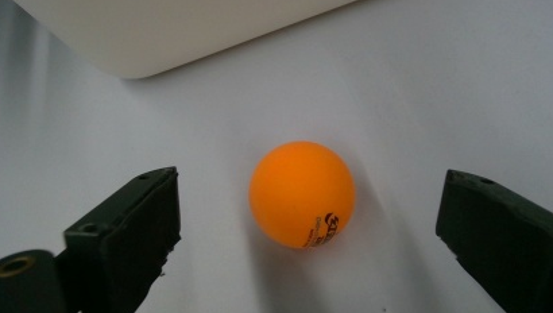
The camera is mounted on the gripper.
From the viewpoint of this photo, the point at (x=111, y=112) is 17.4 centimeters away.
The ball at (x=302, y=193) is at a depth of 9.8 centimeters.
The point at (x=62, y=47) is at a depth of 20.4 centimeters.
